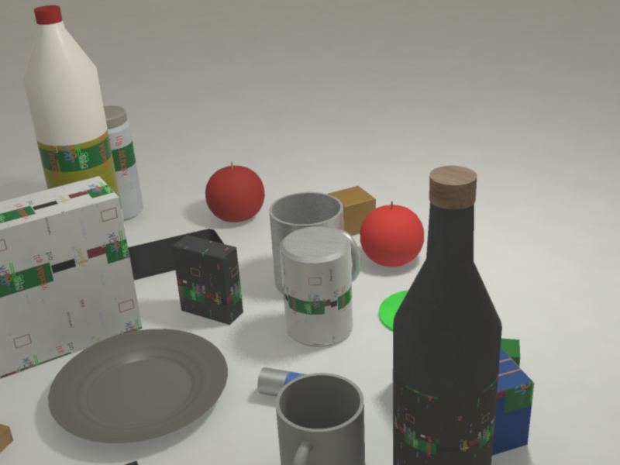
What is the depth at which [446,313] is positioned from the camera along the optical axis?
53.7cm

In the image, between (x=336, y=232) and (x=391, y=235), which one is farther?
(x=391, y=235)

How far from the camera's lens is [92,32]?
2.079 metres

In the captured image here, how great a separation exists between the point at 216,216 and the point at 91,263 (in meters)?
0.288

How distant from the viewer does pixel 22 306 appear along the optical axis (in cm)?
82.1

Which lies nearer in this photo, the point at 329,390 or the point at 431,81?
the point at 329,390

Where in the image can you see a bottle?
(446, 340)

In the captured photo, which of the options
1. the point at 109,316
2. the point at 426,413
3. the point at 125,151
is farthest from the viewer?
the point at 125,151

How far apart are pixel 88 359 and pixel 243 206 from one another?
1.067ft

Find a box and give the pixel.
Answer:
(208,279)

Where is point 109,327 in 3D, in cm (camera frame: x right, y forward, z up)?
(-21.9, 88.5, -10.4)

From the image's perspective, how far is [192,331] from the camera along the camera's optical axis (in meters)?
0.899

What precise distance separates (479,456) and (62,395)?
0.417 m

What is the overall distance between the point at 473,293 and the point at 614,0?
6.037 ft

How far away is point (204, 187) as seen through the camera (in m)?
1.226

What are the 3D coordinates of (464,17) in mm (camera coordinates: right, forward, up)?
(390, 2038, 542)

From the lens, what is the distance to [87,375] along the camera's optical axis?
824 millimetres

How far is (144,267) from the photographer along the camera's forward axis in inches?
39.75

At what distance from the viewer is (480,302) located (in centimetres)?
54.2
